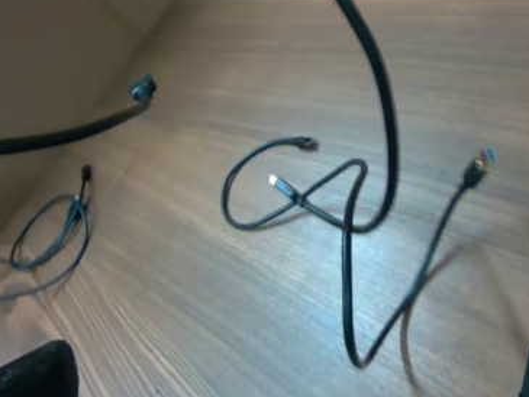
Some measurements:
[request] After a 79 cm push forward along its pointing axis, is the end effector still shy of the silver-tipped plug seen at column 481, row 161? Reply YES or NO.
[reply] NO
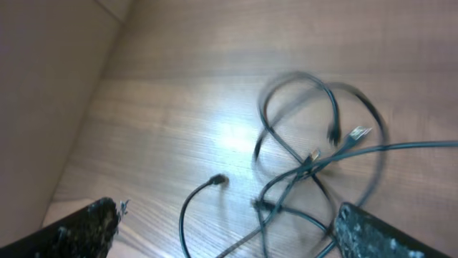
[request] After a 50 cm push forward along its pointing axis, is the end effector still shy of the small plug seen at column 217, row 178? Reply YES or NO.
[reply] NO
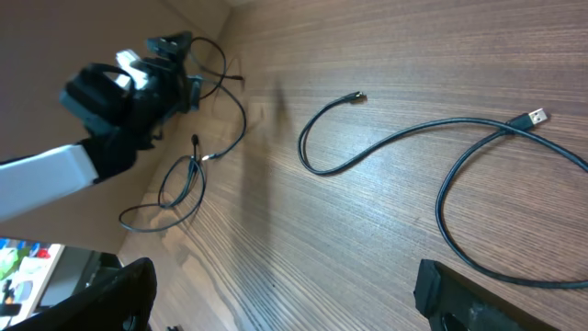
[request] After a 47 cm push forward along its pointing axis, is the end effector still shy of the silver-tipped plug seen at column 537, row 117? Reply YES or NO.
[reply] NO
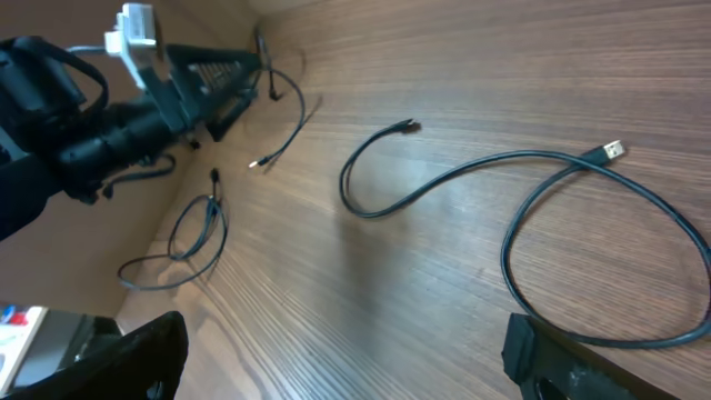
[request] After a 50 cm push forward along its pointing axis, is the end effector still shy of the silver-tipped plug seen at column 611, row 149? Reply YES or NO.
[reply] NO
